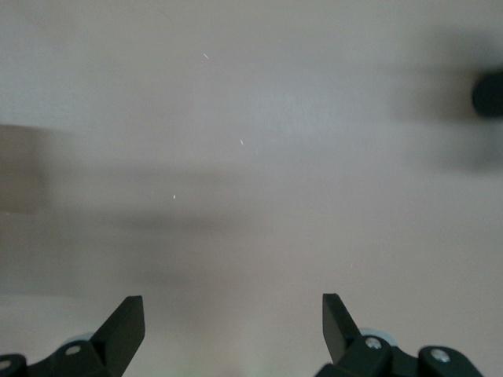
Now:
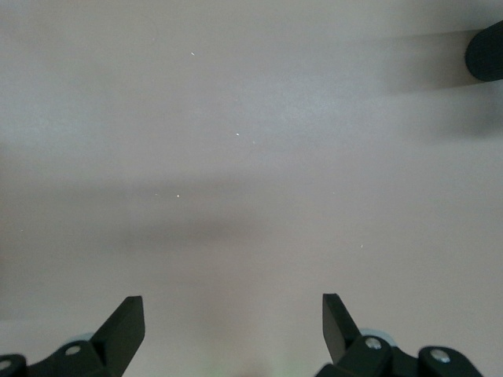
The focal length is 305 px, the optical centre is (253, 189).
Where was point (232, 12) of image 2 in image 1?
[250, 20]
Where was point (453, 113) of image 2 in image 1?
[454, 146]
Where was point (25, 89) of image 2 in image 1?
[29, 71]
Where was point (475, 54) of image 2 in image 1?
[482, 92]
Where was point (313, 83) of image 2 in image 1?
[322, 100]
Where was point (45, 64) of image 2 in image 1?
[52, 48]
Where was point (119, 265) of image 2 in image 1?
[106, 261]
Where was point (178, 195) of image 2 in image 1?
[174, 196]
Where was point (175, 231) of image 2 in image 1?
[167, 232]
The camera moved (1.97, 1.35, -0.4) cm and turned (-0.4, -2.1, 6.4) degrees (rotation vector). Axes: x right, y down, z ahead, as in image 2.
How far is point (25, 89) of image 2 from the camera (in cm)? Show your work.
Match in image 1: (29, 71)
Lens distortion: small
Corrected for the turn = (29, 71) rotated by (0.4, 2.1, -6.4) degrees = (34, 96)
Disparity in x = 34 − 25 = 9 px, too small to triangulate
Estimated depth ≈ 59.1 cm
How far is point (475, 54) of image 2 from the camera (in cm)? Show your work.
Match in image 1: (482, 92)
Lens distortion: small
Corrected for the turn = (482, 92) rotated by (0.4, 2.1, -6.4) degrees = (488, 61)
Disparity in x = 488 − 475 = 13 px
Pixels from centre = 488 − 253 = 235 px
Depth = (focal length × move right − pixels from centre × move ahead) ÷ disparity = (305 × 1.97 − 235 × (-0.4)) ÷ 13 = (600.85 − (-94)) ÷ 13 = 694.85 ÷ 13 = 53.5 cm
